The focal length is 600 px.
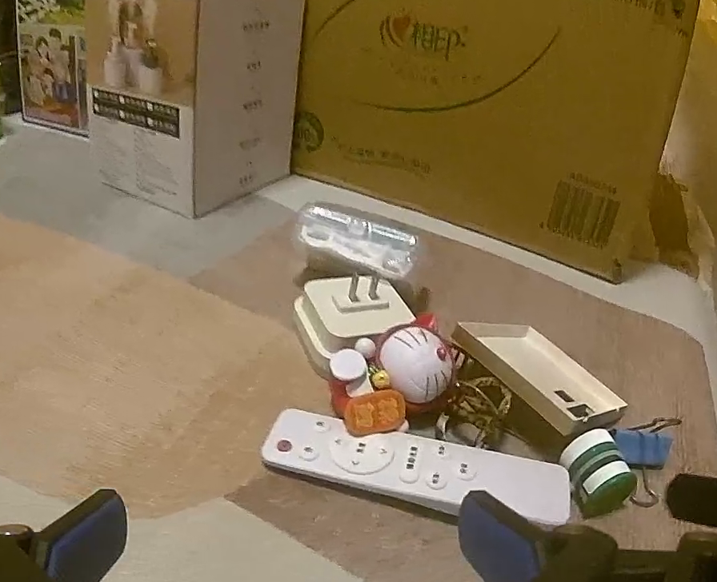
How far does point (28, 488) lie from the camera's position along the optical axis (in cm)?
22.6

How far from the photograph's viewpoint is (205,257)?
1.346ft

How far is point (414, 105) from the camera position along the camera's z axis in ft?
1.56

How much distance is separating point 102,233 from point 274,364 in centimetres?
19.4

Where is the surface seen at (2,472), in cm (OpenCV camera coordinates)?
(-16.2, 8.1, 22.9)

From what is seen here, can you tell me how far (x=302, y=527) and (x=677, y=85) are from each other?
15.33 inches

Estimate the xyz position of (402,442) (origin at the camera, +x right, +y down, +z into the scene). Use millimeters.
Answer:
(21, 71, 273)

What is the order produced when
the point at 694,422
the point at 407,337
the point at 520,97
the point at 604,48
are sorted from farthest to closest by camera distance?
1. the point at 520,97
2. the point at 604,48
3. the point at 694,422
4. the point at 407,337

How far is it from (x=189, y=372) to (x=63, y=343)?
7.9cm

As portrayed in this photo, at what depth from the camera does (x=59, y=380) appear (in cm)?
28.6

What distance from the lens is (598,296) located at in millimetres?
446

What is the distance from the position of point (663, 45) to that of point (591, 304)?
20.6 cm

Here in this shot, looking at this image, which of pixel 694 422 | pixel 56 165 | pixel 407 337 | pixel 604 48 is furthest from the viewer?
pixel 56 165

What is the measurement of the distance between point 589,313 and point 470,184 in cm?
14.5

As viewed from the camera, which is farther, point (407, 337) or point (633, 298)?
point (633, 298)

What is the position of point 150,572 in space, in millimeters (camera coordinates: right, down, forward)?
(-81, 111, 206)

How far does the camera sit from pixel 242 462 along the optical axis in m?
0.26

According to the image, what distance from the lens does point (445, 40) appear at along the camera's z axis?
0.44 meters

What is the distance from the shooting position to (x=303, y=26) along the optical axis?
1.576ft

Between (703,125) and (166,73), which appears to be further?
(703,125)

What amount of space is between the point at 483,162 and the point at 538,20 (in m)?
0.13

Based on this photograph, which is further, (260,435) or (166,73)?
(166,73)

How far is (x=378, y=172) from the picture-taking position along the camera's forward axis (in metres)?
0.52
